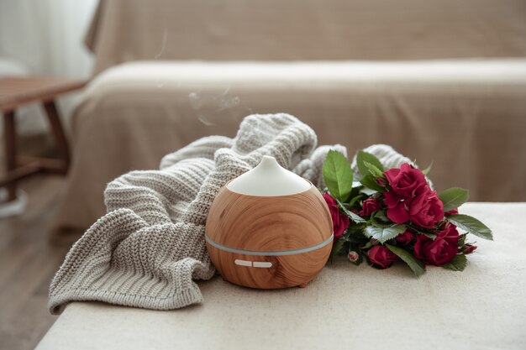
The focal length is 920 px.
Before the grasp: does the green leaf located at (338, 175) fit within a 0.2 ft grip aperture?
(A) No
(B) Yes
B
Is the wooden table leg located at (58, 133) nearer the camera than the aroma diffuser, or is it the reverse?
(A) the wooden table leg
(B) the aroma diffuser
B
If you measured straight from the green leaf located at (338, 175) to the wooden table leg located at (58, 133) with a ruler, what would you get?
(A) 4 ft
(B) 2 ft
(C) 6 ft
C
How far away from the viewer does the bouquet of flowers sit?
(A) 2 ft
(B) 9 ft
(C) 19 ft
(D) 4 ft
D
